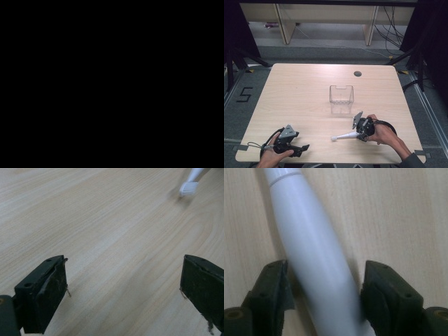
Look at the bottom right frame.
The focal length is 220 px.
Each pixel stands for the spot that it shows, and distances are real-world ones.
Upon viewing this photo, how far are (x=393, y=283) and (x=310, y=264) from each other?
3.1 cm

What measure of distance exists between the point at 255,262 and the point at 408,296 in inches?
2.84

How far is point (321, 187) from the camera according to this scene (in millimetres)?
113

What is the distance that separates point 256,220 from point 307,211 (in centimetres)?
3.5

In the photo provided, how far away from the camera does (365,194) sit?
4.68 inches

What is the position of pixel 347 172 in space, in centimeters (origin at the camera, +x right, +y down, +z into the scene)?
(0.5, -4.1, 11.6)

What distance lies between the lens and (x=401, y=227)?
0.408ft

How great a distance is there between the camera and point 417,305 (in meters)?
0.07

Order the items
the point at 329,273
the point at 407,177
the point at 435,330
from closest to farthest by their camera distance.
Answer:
the point at 435,330, the point at 329,273, the point at 407,177

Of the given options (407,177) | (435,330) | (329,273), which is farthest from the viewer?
(407,177)

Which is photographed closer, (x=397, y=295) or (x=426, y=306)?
(x=397, y=295)

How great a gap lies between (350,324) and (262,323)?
0.118 feet

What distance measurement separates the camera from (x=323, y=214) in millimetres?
90

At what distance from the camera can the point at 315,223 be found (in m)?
0.09

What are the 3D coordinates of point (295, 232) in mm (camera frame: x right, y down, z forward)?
(-16, -7, 85)

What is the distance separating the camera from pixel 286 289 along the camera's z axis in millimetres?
87

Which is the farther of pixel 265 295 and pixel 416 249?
pixel 416 249

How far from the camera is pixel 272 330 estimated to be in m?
0.07

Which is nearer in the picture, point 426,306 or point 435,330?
point 435,330

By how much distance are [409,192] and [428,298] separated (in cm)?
5.9

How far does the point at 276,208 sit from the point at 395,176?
65mm

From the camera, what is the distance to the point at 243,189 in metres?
0.10

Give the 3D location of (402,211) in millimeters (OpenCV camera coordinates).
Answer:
(35, -21, 124)
